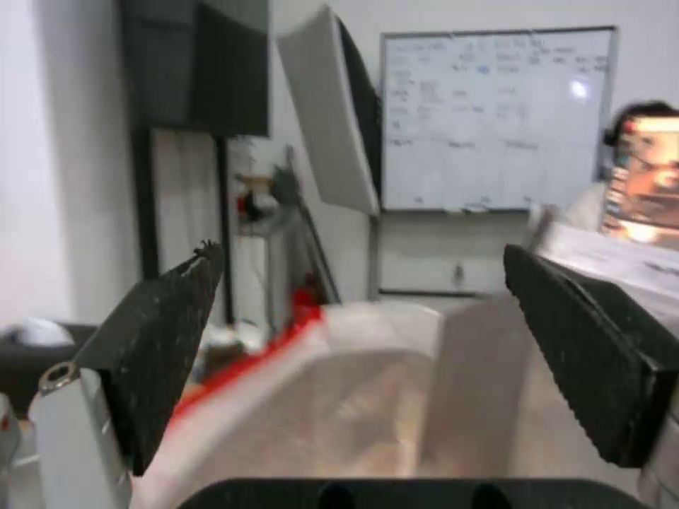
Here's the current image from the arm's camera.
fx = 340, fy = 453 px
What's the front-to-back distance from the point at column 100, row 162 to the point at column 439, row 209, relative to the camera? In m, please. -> 2.13 m
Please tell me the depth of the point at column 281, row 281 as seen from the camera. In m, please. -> 2.31 m
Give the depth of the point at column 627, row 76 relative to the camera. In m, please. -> 2.78 m
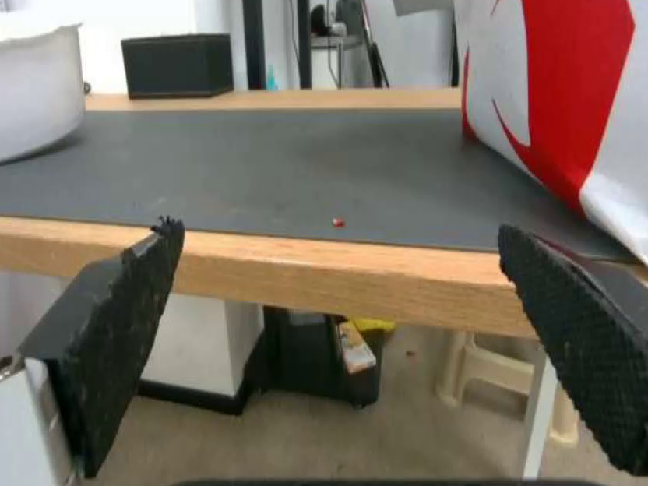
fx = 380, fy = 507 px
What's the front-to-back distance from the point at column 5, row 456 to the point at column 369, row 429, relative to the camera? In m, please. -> 1.11 m
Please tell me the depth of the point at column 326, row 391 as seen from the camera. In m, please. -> 1.22 m
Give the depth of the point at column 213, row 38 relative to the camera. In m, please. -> 0.78 m
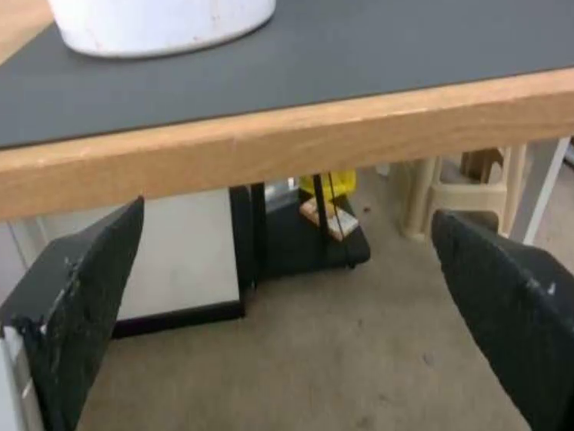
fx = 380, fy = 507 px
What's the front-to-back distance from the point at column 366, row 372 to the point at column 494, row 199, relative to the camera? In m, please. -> 0.31 m
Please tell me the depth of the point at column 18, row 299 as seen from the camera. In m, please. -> 0.08 m
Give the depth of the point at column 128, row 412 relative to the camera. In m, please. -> 0.95 m
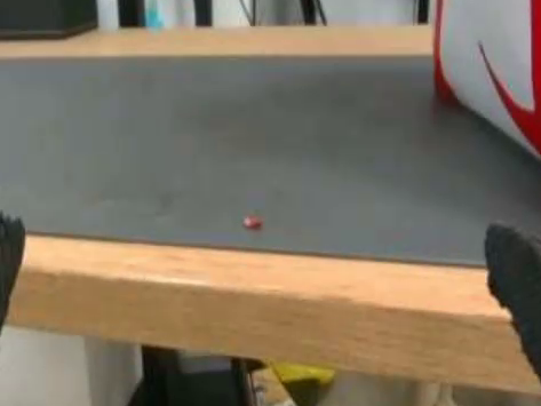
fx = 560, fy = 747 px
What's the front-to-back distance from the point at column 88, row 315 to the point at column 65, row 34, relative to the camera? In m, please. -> 0.56 m
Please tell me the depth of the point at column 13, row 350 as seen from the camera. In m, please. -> 1.10 m
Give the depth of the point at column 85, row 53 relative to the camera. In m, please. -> 0.67 m
